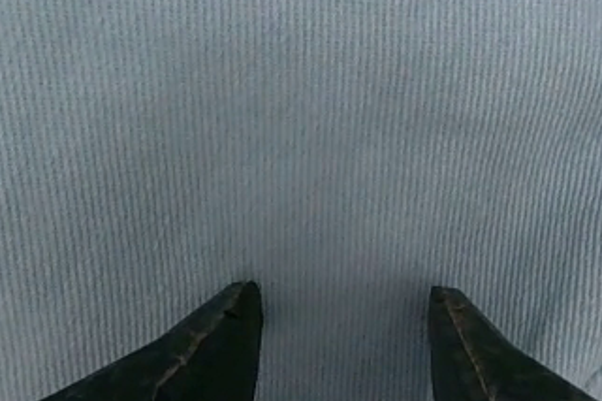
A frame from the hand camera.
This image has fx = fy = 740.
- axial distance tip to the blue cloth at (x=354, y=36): 1.0 in
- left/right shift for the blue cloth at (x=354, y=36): right by 0.1 in
